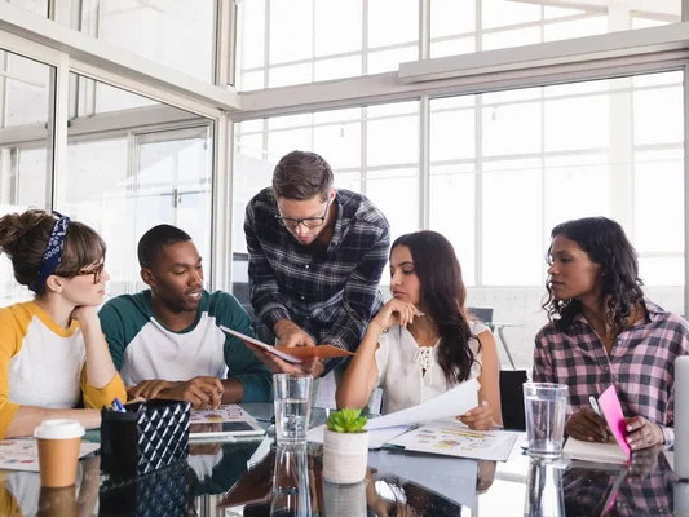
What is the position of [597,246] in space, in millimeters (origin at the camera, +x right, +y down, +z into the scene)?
(789, -38, 2122)

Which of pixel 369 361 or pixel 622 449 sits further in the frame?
pixel 369 361

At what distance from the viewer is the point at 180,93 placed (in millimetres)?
3726

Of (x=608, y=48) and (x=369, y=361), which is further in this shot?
(x=608, y=48)

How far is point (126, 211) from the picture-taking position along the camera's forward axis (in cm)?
341

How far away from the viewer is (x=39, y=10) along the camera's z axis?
114 inches

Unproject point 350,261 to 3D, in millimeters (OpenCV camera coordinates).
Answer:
(22, 11, 2364)

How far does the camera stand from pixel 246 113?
161 inches

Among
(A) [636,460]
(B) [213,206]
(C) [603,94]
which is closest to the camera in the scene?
(A) [636,460]

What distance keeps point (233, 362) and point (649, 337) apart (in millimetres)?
1263

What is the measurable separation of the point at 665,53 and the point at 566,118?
70 cm

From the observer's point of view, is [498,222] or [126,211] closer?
[126,211]

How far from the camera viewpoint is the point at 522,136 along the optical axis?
13.0ft

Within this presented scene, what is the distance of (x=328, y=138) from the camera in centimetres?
396

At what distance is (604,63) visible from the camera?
3.18 meters

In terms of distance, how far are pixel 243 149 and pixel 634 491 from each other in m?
3.40

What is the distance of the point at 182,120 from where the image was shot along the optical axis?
3.86 metres

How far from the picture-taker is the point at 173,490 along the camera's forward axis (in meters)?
1.03

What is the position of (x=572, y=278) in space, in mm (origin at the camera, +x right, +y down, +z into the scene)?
(695, 61, 2081)

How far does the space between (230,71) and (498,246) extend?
1920 millimetres

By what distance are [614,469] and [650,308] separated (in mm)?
952

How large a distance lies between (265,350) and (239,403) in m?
0.26

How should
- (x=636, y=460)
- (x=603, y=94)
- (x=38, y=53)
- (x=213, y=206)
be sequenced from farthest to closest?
(x=213, y=206) > (x=603, y=94) > (x=38, y=53) > (x=636, y=460)
